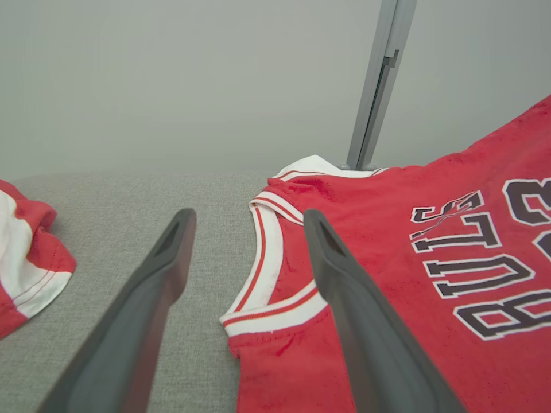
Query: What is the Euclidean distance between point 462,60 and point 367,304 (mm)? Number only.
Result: 725
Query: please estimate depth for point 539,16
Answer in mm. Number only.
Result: 552
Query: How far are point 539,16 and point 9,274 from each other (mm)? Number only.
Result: 917
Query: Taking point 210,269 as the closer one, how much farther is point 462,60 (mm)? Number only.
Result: 373
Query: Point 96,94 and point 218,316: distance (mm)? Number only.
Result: 600
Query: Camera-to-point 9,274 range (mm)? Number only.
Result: 176
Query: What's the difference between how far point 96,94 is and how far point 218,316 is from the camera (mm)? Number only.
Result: 377
